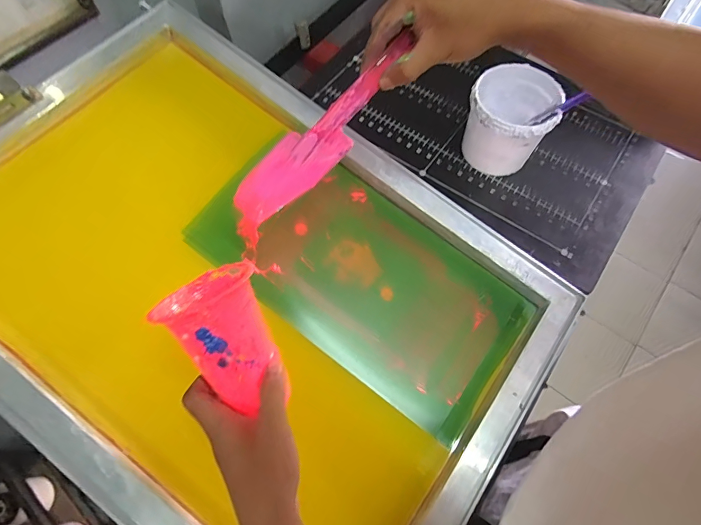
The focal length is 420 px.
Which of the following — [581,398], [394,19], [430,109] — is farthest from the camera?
[581,398]

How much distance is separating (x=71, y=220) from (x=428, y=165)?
511 millimetres

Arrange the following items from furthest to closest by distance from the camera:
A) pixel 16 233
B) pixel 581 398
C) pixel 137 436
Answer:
pixel 581 398 > pixel 16 233 > pixel 137 436

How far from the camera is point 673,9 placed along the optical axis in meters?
0.795

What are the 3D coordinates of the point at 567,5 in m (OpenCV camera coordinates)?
(0.171, -0.203, 0.332)

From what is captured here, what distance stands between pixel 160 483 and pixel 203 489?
1.58 inches

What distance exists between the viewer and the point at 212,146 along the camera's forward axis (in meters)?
0.548

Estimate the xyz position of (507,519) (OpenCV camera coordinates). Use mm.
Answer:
(150, 246, 405)

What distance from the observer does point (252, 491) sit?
0.301 meters

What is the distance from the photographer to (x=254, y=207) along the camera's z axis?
408 millimetres

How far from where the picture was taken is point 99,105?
20.41 inches

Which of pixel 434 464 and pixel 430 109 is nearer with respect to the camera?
pixel 434 464

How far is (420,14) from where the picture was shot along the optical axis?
342 millimetres

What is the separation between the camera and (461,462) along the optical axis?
0.423 m

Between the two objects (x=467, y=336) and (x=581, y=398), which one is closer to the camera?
(x=467, y=336)

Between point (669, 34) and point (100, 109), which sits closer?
point (669, 34)

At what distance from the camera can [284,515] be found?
301 millimetres

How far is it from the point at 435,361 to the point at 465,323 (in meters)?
0.057

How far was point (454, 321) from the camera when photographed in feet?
1.612

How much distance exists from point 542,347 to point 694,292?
1.299m

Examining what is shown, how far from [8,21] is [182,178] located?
295 mm

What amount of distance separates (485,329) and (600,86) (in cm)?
26.9

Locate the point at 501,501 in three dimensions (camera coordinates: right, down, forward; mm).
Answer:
(170, 269, 474)
